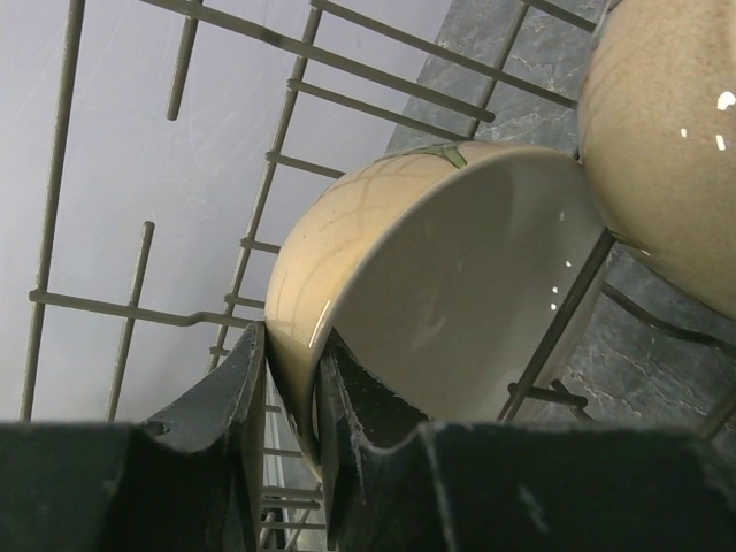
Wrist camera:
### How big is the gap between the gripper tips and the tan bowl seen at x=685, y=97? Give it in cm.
Approx. 10.5cm.

